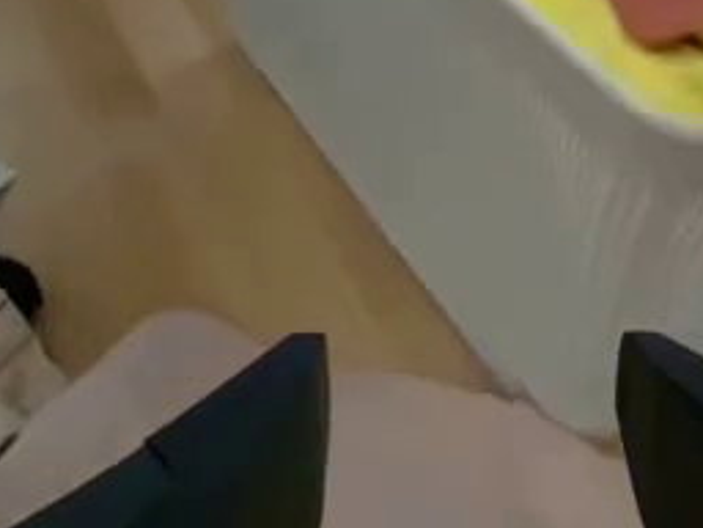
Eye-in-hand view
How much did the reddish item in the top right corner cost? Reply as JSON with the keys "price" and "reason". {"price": null, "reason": "The photo doesn't show what it cost."}
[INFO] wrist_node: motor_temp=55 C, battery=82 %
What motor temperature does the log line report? The log line reports a motor temperature of 55 C.
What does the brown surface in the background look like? A wooden floor
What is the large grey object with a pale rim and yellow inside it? A bin or tub
Check which of the spot at (x=385, y=455) and the bin @ (x=462, y=185) is farther from the camera. The spot at (x=385, y=455), I'd say.
